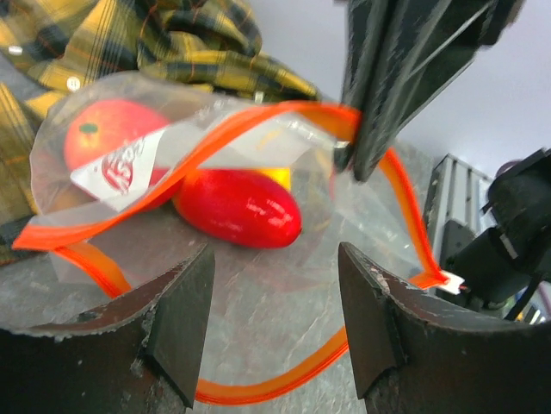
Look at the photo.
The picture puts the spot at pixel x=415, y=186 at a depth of 488 mm.
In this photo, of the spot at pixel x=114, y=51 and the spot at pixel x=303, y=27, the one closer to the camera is the spot at pixel x=114, y=51.
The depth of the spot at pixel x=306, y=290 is 289 mm.
